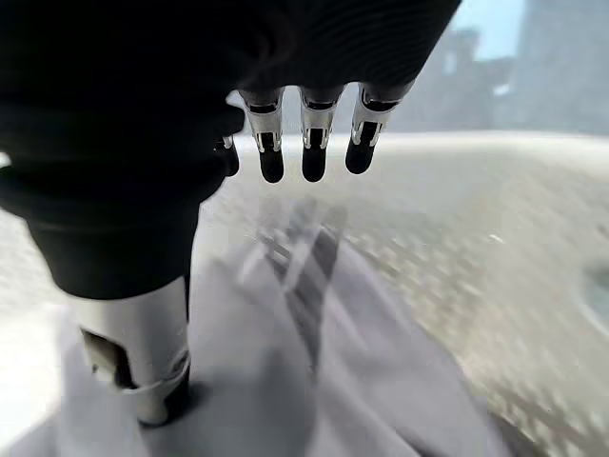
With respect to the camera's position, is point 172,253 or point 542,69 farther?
point 542,69

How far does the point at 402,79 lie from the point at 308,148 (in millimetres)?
84

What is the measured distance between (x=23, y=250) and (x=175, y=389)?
200mm

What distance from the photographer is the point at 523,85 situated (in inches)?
14.33

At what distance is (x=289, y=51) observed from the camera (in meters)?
0.054

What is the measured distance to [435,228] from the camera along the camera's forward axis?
21.2cm

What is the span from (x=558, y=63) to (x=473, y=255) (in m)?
0.328

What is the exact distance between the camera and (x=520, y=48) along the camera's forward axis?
14.00 inches

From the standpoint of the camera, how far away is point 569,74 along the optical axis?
13.86 inches

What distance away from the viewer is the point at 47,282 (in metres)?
0.222

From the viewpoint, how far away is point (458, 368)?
0.102 metres

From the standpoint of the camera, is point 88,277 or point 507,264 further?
point 507,264

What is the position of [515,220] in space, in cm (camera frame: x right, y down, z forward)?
(15.1, -1.5, 20.1)

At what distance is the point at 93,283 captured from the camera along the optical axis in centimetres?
5.8

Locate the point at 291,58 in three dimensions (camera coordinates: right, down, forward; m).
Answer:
(0.000, -0.035, 0.057)

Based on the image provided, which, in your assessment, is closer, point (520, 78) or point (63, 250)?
point (63, 250)

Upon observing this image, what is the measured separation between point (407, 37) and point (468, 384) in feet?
0.352
